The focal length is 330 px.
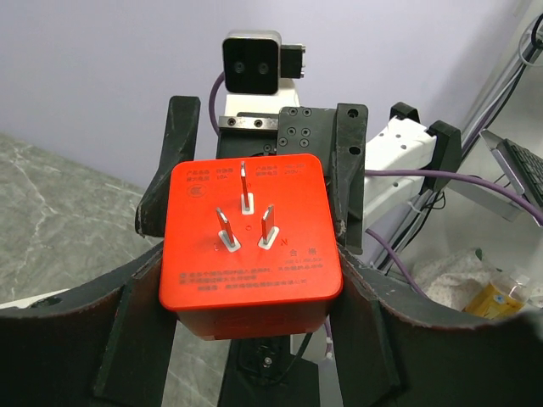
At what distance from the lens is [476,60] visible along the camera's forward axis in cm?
63.2

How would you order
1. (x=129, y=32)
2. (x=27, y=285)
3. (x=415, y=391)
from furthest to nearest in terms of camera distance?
(x=129, y=32) → (x=27, y=285) → (x=415, y=391)

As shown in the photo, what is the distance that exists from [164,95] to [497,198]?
2.225ft

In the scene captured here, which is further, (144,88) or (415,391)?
(144,88)

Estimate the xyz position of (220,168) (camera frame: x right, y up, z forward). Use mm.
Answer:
(-19, 14, 129)

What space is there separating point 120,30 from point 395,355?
2.291 ft

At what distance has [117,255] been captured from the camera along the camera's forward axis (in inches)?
19.35

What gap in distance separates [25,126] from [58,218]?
0.988ft

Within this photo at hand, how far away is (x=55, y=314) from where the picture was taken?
6.2 centimetres

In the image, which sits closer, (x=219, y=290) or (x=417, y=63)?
(x=219, y=290)

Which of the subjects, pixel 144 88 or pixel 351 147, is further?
pixel 144 88

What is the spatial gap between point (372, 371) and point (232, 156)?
0.19 metres

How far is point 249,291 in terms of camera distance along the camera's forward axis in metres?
0.10

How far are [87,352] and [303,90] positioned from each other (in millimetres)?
659

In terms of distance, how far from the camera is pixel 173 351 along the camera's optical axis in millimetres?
392

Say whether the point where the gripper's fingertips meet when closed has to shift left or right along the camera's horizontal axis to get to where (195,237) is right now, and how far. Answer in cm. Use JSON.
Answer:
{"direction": "left", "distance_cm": 2.0}

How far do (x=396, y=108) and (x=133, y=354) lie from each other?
442 mm

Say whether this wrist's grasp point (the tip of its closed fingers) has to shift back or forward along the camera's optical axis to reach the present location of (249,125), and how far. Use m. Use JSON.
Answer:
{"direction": "forward", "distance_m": 0.092}

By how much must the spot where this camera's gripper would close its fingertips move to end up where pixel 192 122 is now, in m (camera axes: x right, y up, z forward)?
(-0.046, 0.073, 0.070)

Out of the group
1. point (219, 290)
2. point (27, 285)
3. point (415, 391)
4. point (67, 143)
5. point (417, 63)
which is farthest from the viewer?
point (67, 143)

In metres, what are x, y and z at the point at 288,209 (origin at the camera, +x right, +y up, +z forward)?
(0.007, -0.001, 0.118)

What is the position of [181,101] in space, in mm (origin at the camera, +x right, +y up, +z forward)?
(-61, 72, 227)

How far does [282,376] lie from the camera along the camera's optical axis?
40.7 cm

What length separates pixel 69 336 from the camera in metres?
0.06

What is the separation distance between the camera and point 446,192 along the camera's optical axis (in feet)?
2.55

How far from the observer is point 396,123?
1.401ft

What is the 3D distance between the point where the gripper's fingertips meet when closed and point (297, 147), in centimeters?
10.0
